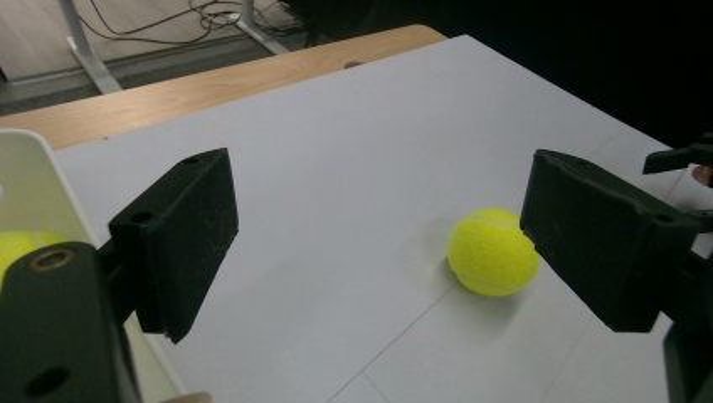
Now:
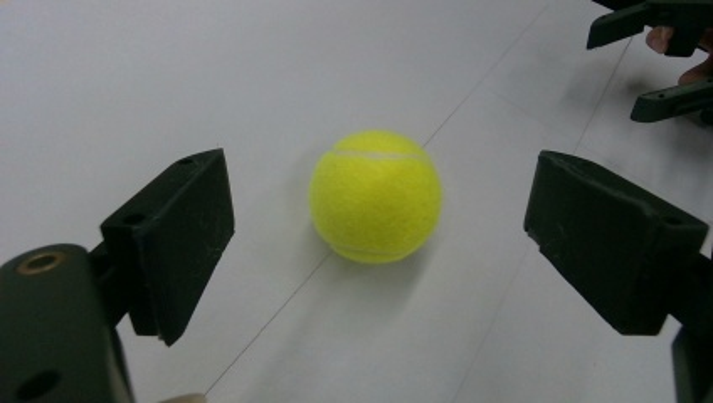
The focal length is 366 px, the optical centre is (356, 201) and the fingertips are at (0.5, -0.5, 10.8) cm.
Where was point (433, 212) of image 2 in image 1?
[535, 265]
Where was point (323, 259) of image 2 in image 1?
[451, 287]
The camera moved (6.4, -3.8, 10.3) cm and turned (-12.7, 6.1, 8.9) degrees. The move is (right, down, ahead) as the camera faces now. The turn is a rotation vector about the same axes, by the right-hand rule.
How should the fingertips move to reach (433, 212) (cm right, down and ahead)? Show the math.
Same point in image 1: (535, 265)
Lens distortion: small
Without the rotation = (535, 265) rotated by (12.7, -6.1, -8.9) degrees = (489, 158)
Parallax in x = 489 - 433 = 56 px
Pixels from centre = 489 - 356 = 133 px
Depth = (focal length · move right - pixels from centre · move ahead) / parallax = (366 · 6.4 - 133 · 10.3) / 56 = (2342.4 - 1369.9) / 56 = 972.5 / 56 = 17.4 cm
Right of the camera = (x - centre x) · depth / focal length = (433 - 356) · 17.4 / 366 = 3.7 cm
Down from the camera = (y - centre y) · depth / focal length = (212 - 201) · 17.4 / 366 = 0.5 cm
Offset = (right, down, depth) - fingertips = (3.7, 0.5, 17.4) - (0.5, -0.5, 10.8) = (3.2, 1.0, 6.6) cm
Between the fingers? no
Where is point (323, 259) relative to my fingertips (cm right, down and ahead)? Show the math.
Same point in image 1: (451, 287)
Lens distortion: small
Without the rotation = (451, 287) rotated by (12.7, -6.1, -8.9) degrees = (414, 192)
Parallax in x = 414 - 323 = 91 px
Pixels from centre = 414 - 356 = 58 px
Depth = (focal length · move right - pixels from centre · move ahead) / parallax = (366 · 6.4 - 58 · 10.3) / 91 = (2342.4 - 597.4) / 91 = 1745 / 91 = 19.2 cm
Right of the camera = (x - centre x) · depth / focal length = (323 - 356) · 19.2 / 366 = -1.7 cm
Down from the camera = (y - centre y) · depth / focal length = (259 - 201) · 19.2 / 366 = 3.0 cm
Offset = (right, down, depth) - fingertips = (-1.7, 3.0, 19.2) - (0.5, -0.5, 10.8) = (-2.2, 3.5, 8.4) cm
Between the fingers? no
